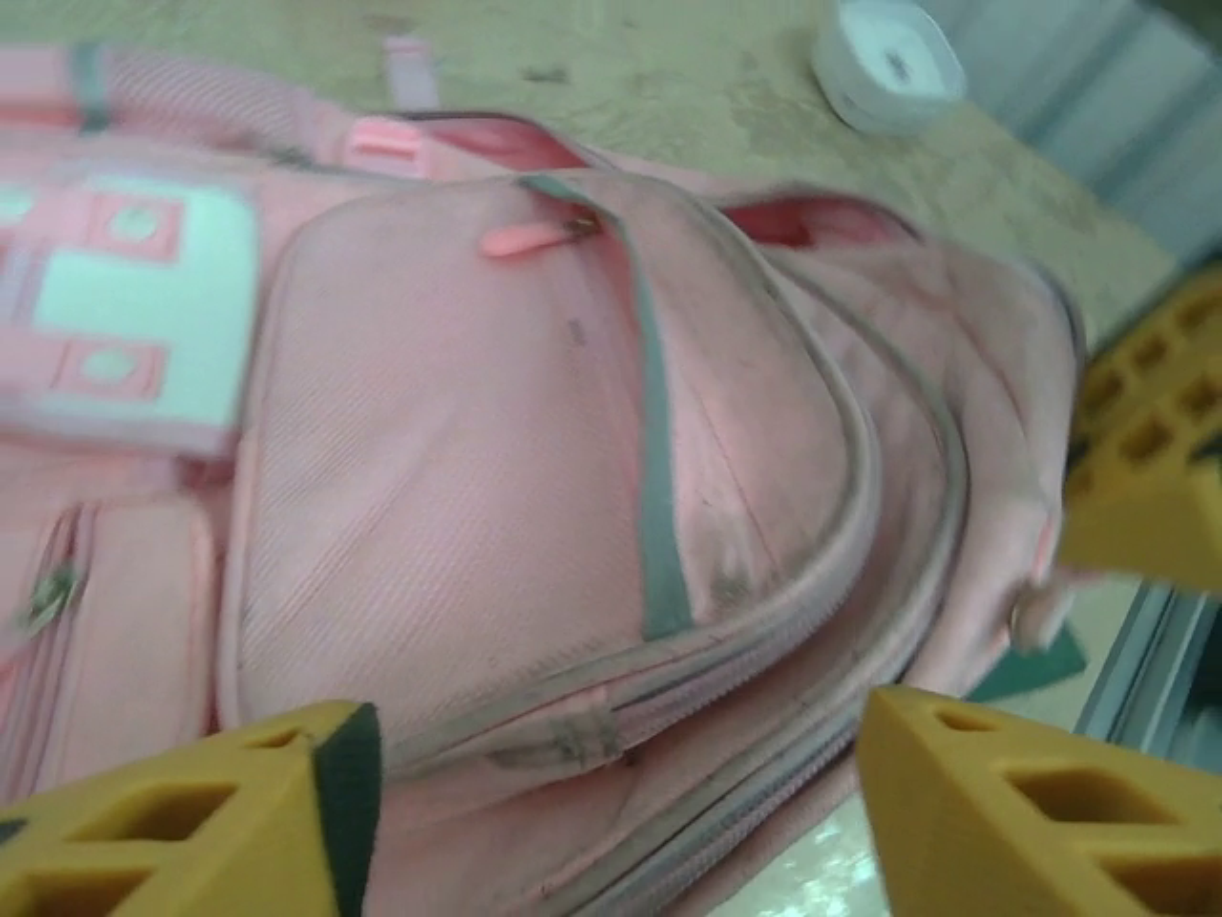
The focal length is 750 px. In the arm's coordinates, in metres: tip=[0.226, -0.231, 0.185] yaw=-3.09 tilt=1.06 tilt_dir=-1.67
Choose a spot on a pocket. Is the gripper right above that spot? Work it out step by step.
Pocket: at (107, 587)
Going straight down, the gripper lands at: (467, 856)
Error right in the image ~ -0.100 m
Error up in the image ~ 0.048 m
Image right, in the arm's axes = (cos(yaw), sin(yaw)) = (cos(-3.09), sin(-3.09)) = (-0.999, -0.052)
Image up, in the arm's axes = (-sin(yaw), cos(yaw)) = (0.052, -0.999)
Move = error right * image right + error up * image up = -0.100 * (-0.999, -0.052) + 0.048 * (0.052, -0.999) = (0.102, -0.043) m
New position = tip + move = (0.226, -0.231) + (0.102, -0.043) = (0.328, -0.274) m
Length of the move = sqrt(0.102**2 + (-0.043)**2) = 0.111 m
Lined up (within 0.02 m)? 0.111 >= 0.02, so no
